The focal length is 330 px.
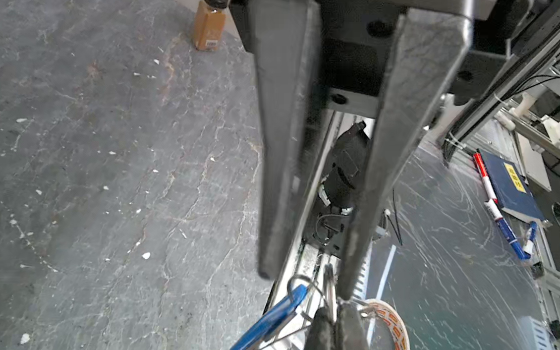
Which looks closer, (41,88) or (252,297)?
(252,297)

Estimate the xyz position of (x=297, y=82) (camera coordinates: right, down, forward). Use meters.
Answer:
(0.006, -0.025, 0.094)

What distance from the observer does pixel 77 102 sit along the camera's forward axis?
0.506 m

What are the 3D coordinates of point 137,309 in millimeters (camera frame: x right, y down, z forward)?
(-143, 128, 397)

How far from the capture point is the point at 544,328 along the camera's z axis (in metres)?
0.568

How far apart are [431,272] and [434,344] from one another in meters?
0.107

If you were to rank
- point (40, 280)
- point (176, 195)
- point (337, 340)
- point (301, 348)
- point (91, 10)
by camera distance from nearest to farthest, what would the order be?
point (337, 340), point (40, 280), point (301, 348), point (176, 195), point (91, 10)

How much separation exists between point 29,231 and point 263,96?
1.323 ft

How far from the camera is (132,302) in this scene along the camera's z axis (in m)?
0.399

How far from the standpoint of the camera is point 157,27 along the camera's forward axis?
0.649 m

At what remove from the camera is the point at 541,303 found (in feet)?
1.965

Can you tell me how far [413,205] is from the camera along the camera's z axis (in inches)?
24.52

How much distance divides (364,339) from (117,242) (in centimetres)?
39.9

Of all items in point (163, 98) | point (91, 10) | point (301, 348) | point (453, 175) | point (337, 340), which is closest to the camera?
point (337, 340)

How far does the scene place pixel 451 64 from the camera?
0.276 feet

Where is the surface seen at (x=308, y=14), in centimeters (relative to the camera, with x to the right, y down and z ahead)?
(0.9, -4.4, 9.3)

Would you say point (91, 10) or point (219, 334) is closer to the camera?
point (219, 334)

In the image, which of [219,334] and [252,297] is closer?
[219,334]

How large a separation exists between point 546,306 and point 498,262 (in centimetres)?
11.7

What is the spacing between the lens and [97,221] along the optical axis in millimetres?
431

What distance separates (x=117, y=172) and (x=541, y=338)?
2.397ft

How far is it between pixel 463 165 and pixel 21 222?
80.7cm

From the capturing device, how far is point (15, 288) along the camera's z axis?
0.375 meters
